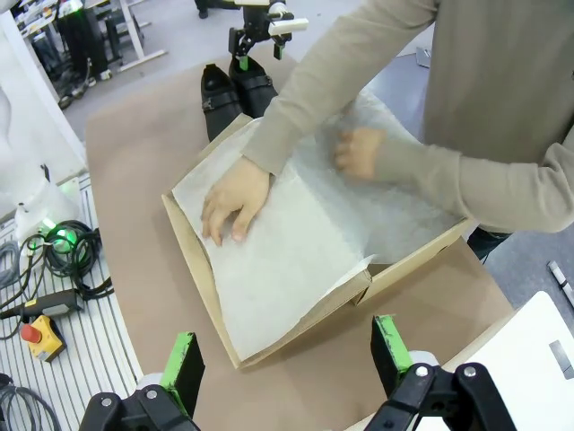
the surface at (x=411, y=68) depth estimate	1.940 m
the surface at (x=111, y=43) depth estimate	2.296 m
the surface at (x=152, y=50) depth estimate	2.541 m
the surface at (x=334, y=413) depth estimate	0.396 m
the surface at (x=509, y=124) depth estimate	0.365 m
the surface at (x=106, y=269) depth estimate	0.622 m
